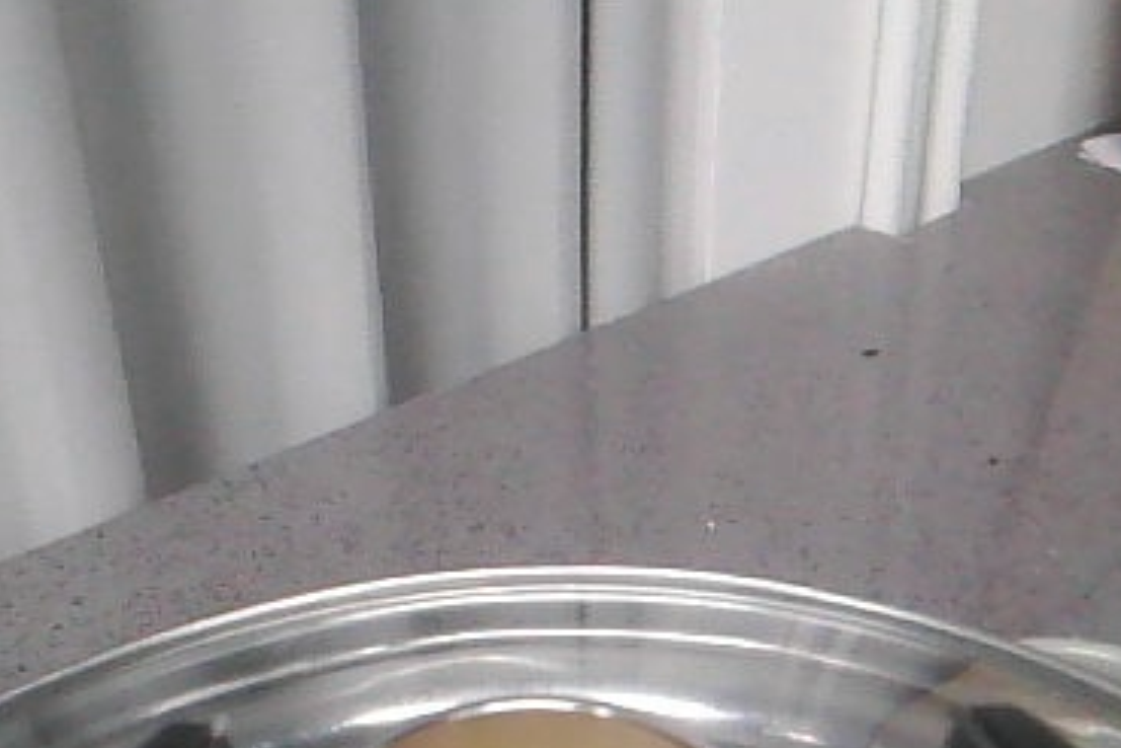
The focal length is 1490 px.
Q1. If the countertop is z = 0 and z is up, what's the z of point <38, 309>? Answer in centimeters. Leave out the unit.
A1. 7.6

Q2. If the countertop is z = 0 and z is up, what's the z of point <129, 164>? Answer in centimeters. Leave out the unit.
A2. 10.3

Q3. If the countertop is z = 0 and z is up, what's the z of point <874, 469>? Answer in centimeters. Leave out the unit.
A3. 0.0

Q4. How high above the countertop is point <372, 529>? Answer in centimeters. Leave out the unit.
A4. 0.0

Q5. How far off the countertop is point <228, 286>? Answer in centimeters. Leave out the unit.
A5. 5.1

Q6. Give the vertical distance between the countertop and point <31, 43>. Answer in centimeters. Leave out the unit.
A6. 16.1

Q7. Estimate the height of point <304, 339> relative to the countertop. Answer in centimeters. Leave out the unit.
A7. 2.8

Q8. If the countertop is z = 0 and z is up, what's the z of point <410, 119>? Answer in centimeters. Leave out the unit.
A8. 9.7

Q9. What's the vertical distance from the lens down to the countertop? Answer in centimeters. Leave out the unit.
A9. 27.7

